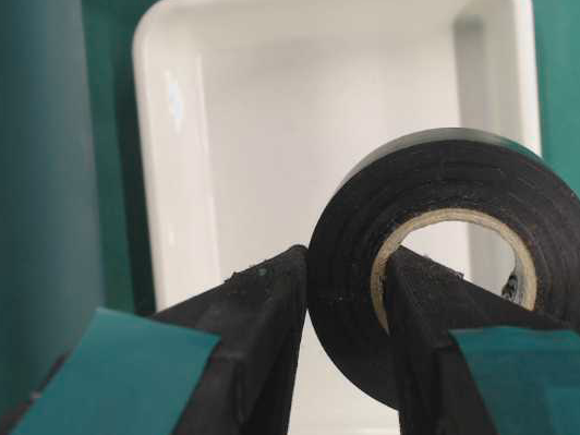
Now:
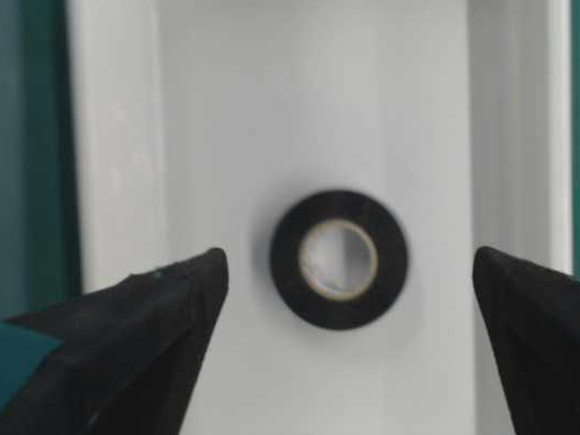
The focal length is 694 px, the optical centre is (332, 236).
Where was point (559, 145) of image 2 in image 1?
hidden
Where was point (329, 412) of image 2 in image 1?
[359, 397]
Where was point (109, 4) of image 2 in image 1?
[162, 77]
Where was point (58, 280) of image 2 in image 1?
[129, 301]
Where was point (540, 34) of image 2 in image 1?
[514, 91]
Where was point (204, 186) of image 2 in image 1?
[246, 219]
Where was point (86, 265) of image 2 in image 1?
[158, 290]
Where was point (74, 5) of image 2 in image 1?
[137, 82]
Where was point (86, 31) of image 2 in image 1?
[147, 102]
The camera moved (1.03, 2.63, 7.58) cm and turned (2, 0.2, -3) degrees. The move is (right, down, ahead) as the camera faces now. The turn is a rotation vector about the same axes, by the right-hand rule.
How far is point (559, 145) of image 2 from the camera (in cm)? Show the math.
Same point in image 1: hidden, so can't triangulate
Depth by eye ≈ 28.6 cm
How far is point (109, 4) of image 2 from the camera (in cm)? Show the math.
Same point in image 1: (162, 77)
Lens distortion: small
Without the rotation = (162, 77) rotated by (-2, -0.2, 3) degrees = (169, 94)
Parallax in y = 94 − 4 = 90 px
Pixels from centre = 94 − 236 = -142 px
Depth = (focal length × move down − pixels from centre × move ahead) / parallax = (694 × 2.63 − (-142) × 7.58) / 90 = (1825.22 − (-1076.36)) / 90 = 2901.58 / 90 = 32.2 cm
